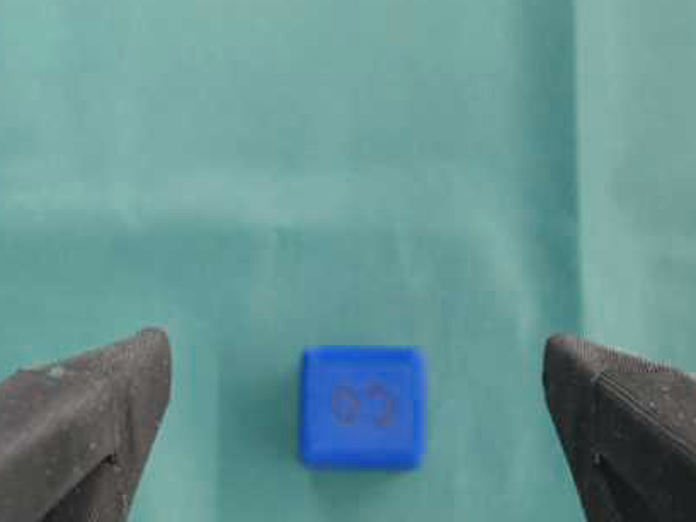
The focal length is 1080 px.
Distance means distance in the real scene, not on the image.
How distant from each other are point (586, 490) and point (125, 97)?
301 millimetres

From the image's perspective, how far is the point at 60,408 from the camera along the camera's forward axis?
12.0 cm

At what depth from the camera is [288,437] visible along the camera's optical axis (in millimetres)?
381

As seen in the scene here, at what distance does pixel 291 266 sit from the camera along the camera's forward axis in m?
0.397

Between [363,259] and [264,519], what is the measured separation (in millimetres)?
100

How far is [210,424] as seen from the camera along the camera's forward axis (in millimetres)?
381

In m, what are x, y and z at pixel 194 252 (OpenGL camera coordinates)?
(-0.056, 0.003, -0.397)

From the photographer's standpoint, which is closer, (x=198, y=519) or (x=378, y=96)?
(x=198, y=519)

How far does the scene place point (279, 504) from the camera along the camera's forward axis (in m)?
0.375

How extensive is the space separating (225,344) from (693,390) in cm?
27.3

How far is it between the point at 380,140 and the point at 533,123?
0.058 m

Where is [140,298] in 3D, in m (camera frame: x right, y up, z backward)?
(-0.075, -0.014, -0.391)

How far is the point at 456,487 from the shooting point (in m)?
0.378

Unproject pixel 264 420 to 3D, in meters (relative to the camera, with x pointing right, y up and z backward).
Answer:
(-0.030, -0.057, -0.382)

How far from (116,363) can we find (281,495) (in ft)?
0.801

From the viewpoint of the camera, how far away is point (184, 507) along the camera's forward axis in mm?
373

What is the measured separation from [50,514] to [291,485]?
247 mm

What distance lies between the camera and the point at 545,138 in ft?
1.342

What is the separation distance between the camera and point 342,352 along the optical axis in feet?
1.146
